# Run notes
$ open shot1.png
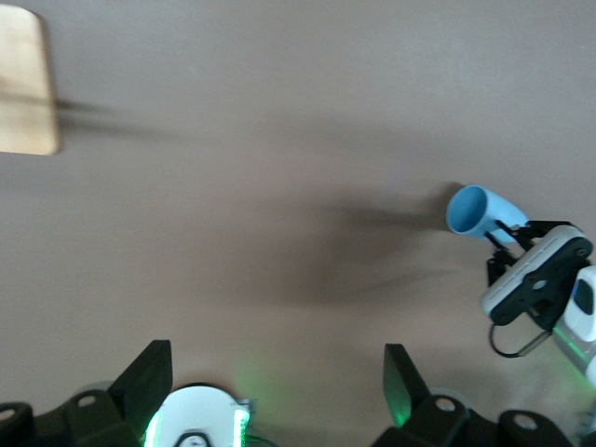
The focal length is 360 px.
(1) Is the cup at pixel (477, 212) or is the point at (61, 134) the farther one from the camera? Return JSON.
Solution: {"answer": "cup at pixel (477, 212)"}
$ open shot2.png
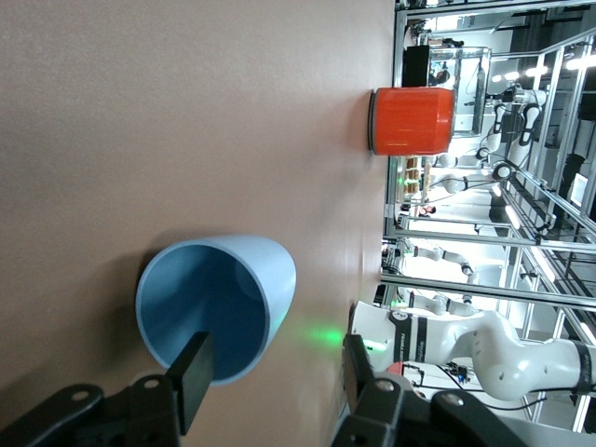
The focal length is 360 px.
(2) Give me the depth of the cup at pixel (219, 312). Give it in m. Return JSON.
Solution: {"answer_m": 0.255}
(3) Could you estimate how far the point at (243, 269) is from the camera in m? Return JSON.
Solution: {"answer_m": 0.287}
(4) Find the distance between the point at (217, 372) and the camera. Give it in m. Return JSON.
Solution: {"answer_m": 0.194}
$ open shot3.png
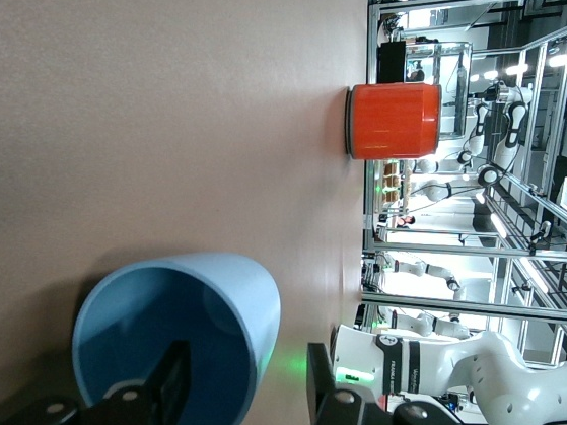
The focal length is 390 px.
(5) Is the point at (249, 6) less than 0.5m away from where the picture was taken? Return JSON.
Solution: {"answer": true}
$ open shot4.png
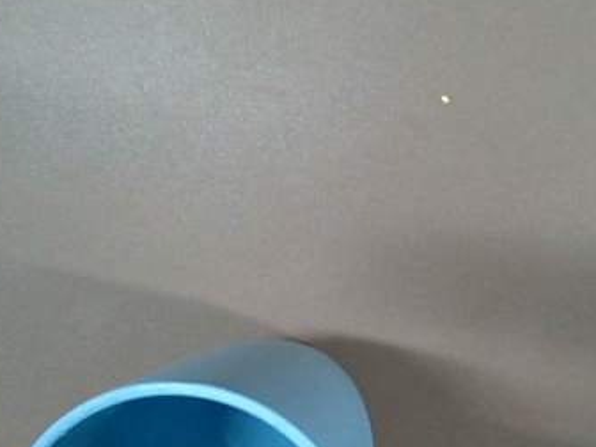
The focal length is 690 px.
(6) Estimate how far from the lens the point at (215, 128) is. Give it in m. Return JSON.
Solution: {"answer_m": 0.247}
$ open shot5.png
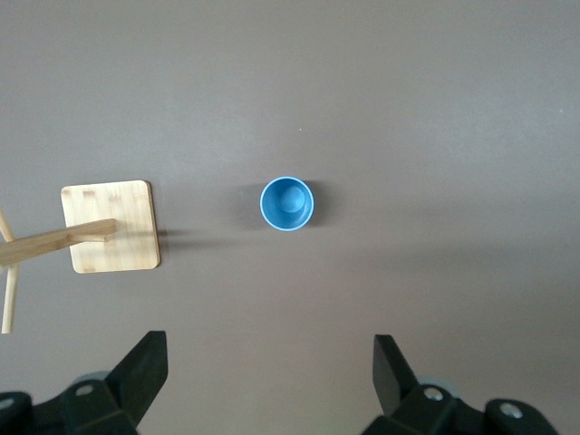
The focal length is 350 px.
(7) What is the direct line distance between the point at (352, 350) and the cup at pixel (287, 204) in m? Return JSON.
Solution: {"answer_m": 0.294}
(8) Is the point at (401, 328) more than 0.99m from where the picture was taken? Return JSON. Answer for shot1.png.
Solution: {"answer": false}
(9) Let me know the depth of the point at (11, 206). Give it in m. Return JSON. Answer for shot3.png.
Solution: {"answer_m": 0.129}
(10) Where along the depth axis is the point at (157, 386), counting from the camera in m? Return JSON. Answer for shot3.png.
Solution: {"answer_m": 0.120}
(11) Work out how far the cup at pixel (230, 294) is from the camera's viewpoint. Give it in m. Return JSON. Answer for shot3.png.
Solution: {"answer_m": 0.145}
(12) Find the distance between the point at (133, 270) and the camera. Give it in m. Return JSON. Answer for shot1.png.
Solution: {"answer_m": 0.537}
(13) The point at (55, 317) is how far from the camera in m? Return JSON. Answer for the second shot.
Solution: {"answer_m": 0.152}
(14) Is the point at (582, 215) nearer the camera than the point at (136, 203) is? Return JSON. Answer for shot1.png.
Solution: {"answer": false}
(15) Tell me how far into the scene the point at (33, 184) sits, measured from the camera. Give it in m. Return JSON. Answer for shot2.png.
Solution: {"answer_m": 0.140}
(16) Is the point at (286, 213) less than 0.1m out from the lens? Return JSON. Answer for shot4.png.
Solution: {"answer": false}
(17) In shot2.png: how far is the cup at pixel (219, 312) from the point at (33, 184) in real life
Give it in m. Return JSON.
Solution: {"answer_m": 0.146}
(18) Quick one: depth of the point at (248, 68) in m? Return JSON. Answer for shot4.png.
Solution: {"answer_m": 0.244}
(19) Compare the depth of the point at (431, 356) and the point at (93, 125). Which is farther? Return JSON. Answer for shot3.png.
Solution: {"answer": "point at (431, 356)"}
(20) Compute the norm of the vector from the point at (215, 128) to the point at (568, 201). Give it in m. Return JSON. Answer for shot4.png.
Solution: {"answer_m": 0.124}
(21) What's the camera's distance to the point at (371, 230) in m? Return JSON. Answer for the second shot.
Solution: {"answer_m": 1.152}
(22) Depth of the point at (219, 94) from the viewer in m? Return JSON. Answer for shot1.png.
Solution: {"answer_m": 0.462}
